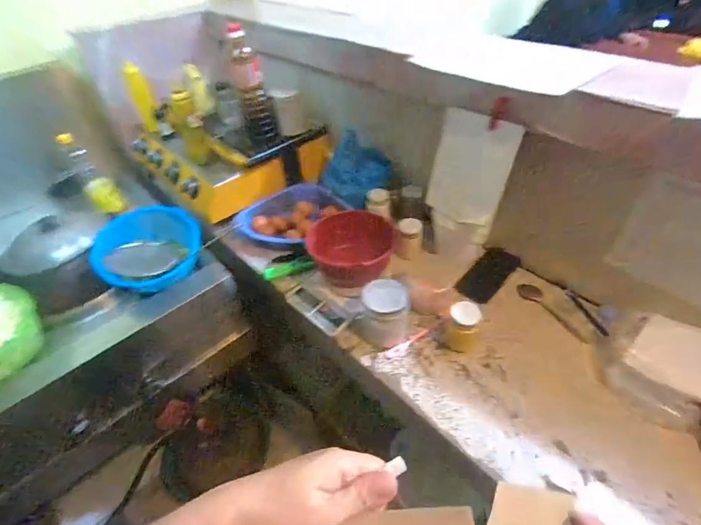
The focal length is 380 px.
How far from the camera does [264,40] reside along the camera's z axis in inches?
40.16

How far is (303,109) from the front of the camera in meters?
1.024

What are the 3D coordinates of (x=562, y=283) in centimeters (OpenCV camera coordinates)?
(44.0, 4.4, 77.6)

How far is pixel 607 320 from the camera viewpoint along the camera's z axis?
28.21 inches

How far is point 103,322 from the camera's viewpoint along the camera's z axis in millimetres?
878

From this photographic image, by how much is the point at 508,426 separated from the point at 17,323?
939 millimetres

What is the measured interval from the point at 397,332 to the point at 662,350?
1.427 ft

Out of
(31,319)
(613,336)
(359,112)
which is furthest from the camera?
(359,112)

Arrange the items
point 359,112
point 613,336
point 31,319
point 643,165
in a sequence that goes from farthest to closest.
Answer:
point 359,112 → point 31,319 → point 613,336 → point 643,165

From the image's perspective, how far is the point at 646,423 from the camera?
0.594 metres

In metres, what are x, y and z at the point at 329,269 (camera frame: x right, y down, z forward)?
(-0.044, 0.014, 0.783)

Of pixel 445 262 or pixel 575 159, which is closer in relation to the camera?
pixel 575 159

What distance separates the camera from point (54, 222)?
1028mm

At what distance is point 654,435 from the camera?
0.584m

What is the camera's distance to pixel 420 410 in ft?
2.092

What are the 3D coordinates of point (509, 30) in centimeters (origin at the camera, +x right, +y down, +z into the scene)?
(100.9, -146.9, 236.6)

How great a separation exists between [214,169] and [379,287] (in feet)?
1.991

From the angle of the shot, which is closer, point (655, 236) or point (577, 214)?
point (655, 236)

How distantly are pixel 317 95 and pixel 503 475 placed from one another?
94.3 cm

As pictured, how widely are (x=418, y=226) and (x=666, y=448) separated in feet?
1.885

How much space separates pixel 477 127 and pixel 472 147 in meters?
0.039

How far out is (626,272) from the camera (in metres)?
0.701

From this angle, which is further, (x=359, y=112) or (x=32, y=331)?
(x=359, y=112)
